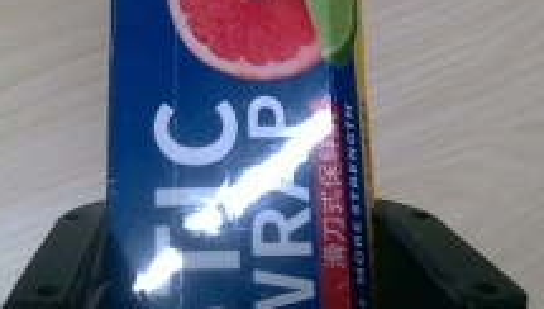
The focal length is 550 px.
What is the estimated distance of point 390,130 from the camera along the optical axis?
269mm

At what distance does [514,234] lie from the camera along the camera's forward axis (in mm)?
269

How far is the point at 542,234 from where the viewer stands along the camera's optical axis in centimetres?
27.2

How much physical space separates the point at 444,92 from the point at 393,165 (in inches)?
1.80

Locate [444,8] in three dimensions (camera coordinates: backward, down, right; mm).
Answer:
(-292, -70, 83)

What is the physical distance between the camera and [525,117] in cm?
28.6

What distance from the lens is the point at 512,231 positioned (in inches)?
10.58

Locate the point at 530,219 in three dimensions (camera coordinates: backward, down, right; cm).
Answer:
(-27.2, 3.1, 11.8)

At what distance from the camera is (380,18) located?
283mm

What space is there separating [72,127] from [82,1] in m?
0.06

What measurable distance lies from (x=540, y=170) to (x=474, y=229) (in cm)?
4.5

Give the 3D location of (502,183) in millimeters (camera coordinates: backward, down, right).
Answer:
(-274, 14, 106)

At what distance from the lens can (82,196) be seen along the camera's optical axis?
22.8 cm

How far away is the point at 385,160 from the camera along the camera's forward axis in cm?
26.4

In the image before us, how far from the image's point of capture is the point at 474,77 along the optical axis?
0.29m

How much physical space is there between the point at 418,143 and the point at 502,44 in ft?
0.23

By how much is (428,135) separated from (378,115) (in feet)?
0.08
